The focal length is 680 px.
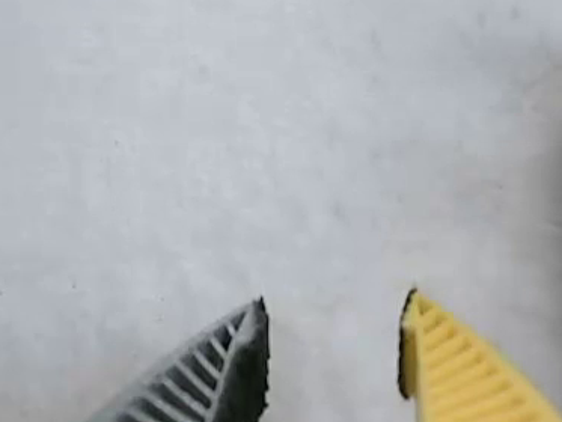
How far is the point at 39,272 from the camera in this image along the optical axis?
0.233 m

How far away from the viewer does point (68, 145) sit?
261mm

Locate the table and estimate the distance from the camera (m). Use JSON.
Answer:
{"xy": [128, 55], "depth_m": 0.282}

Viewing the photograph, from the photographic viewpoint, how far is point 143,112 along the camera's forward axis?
263 mm

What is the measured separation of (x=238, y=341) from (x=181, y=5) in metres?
0.209

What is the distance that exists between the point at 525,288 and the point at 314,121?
0.094 m

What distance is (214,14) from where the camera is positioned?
0.285 meters

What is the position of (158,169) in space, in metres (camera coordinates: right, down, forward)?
(-0.044, -0.015, 0.246)

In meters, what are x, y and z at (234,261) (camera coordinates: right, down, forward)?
(-0.015, 0.016, 0.220)

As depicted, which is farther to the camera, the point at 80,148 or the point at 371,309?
the point at 80,148

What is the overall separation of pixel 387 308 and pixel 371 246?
2.1cm

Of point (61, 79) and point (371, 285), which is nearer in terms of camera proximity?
point (371, 285)

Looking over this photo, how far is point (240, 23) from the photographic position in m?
0.279

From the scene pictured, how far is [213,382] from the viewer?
0.111 m

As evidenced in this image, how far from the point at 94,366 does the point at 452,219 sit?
11.9cm

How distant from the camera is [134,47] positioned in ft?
0.931

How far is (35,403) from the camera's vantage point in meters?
0.207
